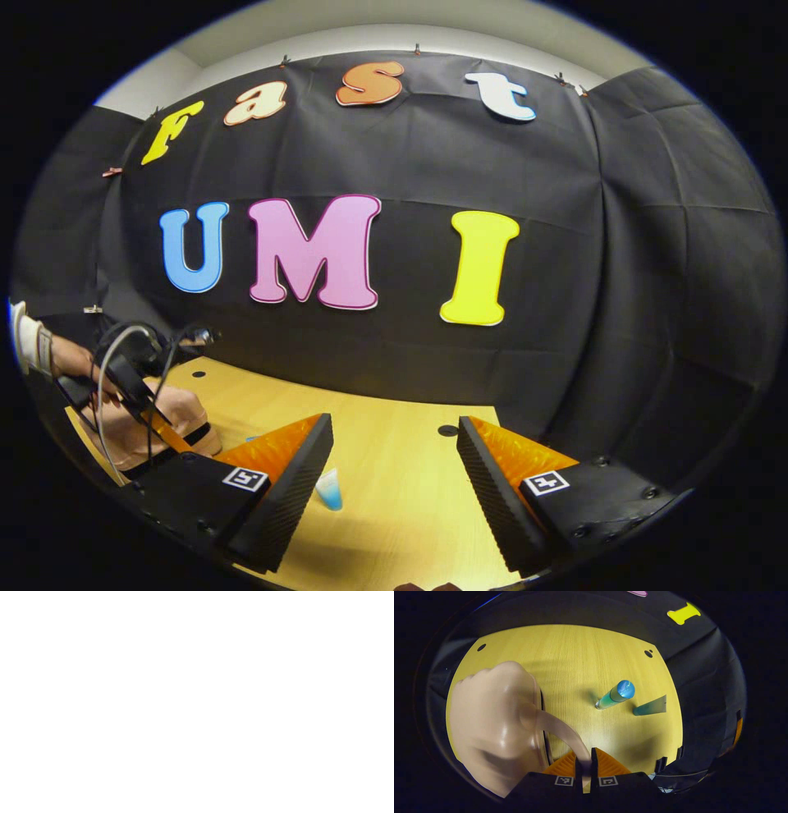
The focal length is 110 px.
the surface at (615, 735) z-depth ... 28.8 cm
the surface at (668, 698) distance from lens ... 38.7 cm
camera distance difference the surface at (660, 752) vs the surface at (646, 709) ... 4.3 cm
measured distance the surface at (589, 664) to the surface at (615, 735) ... 25.2 cm
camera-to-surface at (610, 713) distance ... 29.9 cm
